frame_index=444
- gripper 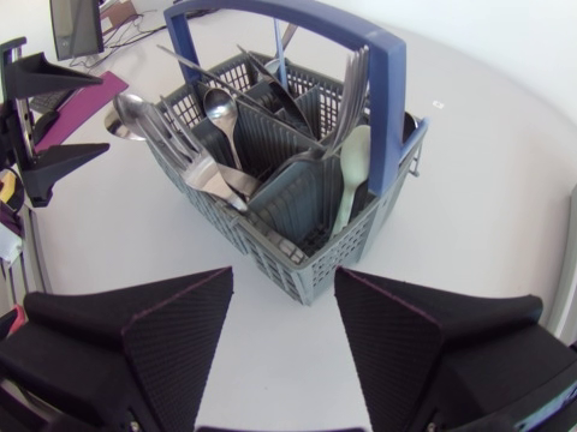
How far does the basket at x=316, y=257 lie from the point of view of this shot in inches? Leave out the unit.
5.6
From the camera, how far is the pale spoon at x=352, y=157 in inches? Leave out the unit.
6.0
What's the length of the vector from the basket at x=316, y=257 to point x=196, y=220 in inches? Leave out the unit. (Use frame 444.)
7.9
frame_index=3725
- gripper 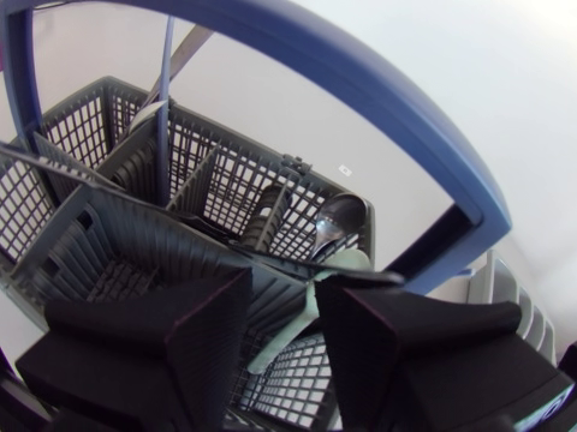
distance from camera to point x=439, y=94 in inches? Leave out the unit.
18.3
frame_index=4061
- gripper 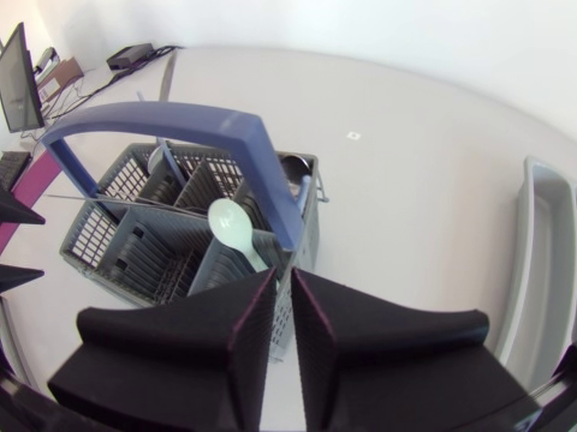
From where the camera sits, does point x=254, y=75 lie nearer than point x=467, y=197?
No
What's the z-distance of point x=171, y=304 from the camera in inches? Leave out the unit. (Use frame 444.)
2.6
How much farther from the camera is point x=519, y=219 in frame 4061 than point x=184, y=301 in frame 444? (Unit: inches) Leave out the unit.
7.3
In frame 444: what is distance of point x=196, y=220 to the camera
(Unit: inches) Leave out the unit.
11.9
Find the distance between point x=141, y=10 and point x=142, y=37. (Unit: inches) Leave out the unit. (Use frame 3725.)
8.4
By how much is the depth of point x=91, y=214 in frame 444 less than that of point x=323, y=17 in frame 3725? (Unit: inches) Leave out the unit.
6.3
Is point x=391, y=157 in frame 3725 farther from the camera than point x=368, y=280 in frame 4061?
Yes
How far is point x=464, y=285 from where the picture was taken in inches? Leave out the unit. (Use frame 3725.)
13.8
